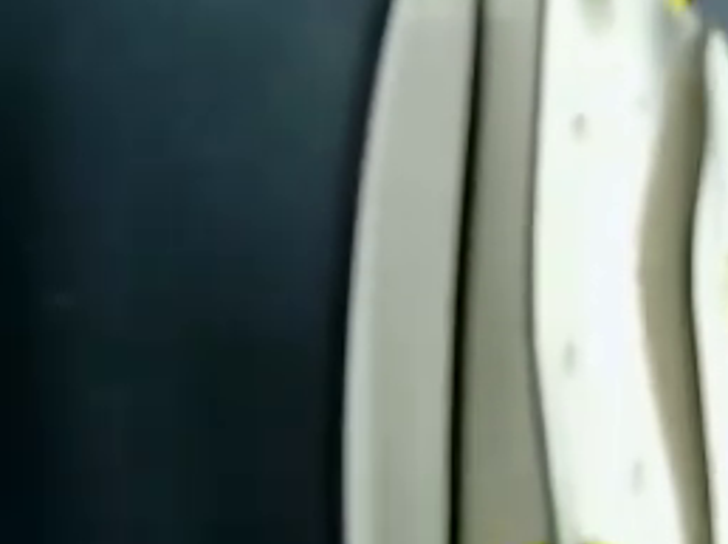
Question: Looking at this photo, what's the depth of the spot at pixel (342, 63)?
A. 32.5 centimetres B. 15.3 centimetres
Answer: B. 15.3 centimetres

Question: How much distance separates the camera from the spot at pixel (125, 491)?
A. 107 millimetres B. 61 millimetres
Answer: A. 107 millimetres

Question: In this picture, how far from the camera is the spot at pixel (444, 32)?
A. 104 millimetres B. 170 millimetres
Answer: B. 170 millimetres

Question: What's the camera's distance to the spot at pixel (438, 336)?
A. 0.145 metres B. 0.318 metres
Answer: A. 0.145 metres

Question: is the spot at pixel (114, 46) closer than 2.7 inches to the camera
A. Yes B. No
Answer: B. No

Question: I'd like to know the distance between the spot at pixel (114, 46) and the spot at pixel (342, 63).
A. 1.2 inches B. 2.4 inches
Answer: B. 2.4 inches

